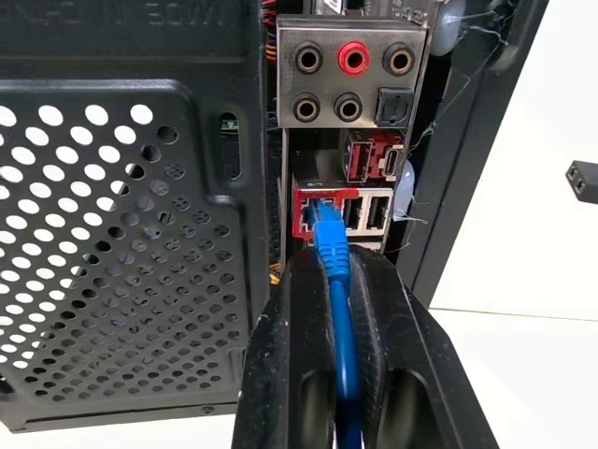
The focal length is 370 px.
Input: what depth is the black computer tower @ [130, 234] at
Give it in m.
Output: 0.116 m
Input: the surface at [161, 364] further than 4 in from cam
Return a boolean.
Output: true
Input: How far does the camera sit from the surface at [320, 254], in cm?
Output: 9.1 cm
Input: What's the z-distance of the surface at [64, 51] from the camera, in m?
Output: 0.084 m
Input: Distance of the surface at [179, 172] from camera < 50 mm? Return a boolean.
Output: false
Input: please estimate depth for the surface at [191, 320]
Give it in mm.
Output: 144 mm
